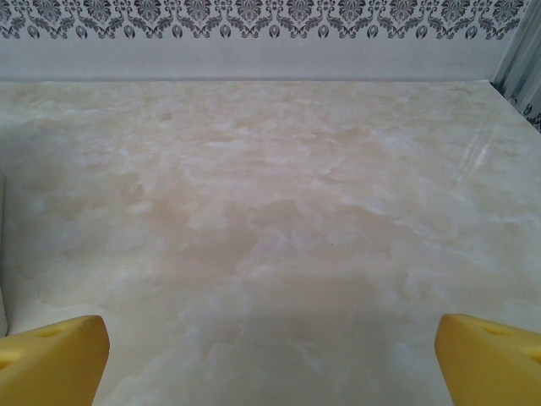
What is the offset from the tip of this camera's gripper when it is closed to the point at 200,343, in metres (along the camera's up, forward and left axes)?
(-0.038, 0.085, 0.038)

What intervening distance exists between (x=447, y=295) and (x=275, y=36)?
0.352m

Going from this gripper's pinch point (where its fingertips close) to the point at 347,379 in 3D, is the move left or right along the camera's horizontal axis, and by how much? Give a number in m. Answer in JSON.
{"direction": "right", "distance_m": 0.037}

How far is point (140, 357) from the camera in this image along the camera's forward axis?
0.173m

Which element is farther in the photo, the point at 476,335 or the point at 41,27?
the point at 41,27

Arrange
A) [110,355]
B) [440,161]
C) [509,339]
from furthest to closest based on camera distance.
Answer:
[440,161] → [110,355] → [509,339]

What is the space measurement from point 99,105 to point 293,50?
24.0 centimetres

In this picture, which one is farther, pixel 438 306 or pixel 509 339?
pixel 438 306

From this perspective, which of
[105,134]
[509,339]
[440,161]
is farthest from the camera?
[105,134]

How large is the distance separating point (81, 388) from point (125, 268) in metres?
0.139

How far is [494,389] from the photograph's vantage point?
0.235 feet

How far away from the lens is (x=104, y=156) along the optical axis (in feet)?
0.970

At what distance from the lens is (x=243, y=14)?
39.3 centimetres

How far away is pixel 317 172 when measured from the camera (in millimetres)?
279

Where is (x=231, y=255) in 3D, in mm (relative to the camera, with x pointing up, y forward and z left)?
(-32, 219, 26)

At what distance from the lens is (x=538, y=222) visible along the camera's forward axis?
23.9 cm

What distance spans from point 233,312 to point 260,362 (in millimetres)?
32

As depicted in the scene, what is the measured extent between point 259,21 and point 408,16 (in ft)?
0.581

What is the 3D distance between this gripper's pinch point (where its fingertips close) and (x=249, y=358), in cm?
9.1

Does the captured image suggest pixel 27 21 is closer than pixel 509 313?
No

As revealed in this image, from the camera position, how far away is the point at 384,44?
41.2 centimetres

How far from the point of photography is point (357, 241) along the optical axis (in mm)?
227

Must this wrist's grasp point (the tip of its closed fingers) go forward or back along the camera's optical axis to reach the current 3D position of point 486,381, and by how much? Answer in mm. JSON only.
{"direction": "back", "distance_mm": 19}

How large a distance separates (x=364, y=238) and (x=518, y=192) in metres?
0.139

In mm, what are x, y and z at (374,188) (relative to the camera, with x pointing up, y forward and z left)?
(15, 264, -83)

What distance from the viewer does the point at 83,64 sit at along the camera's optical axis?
0.431 m

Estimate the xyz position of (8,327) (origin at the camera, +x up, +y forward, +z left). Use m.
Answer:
(-0.068, 0.184, 0.147)
